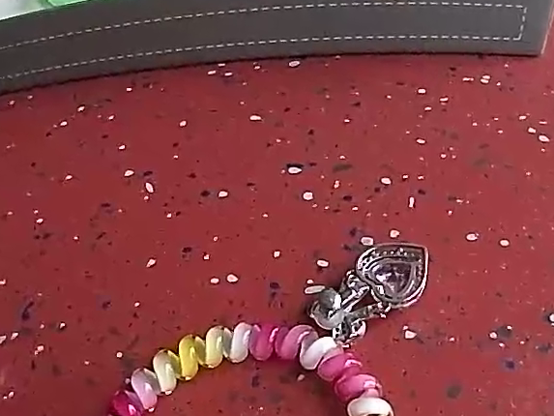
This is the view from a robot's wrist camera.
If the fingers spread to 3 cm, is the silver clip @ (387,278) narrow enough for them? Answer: yep
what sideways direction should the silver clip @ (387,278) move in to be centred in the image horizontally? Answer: left
